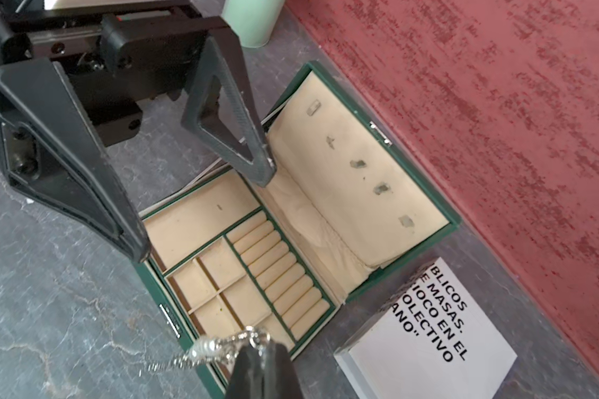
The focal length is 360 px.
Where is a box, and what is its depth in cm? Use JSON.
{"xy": [262, 256], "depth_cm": 44.5}
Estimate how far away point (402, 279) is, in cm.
55.8
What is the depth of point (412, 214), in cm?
39.3
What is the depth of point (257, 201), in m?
0.485
